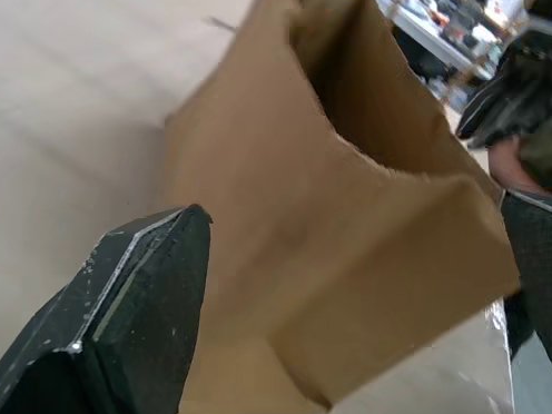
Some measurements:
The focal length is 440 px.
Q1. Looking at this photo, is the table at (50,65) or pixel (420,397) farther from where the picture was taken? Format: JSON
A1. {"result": "table at (50,65)"}

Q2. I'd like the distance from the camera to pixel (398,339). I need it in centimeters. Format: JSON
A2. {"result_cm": 17.7}

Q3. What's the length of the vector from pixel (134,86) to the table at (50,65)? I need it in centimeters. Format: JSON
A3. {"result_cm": 6.0}

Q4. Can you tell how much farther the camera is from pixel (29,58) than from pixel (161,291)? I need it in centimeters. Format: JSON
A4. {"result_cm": 25.0}

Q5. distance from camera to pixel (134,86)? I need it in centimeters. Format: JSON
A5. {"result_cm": 35.7}

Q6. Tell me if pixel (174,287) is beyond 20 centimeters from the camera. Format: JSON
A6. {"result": false}

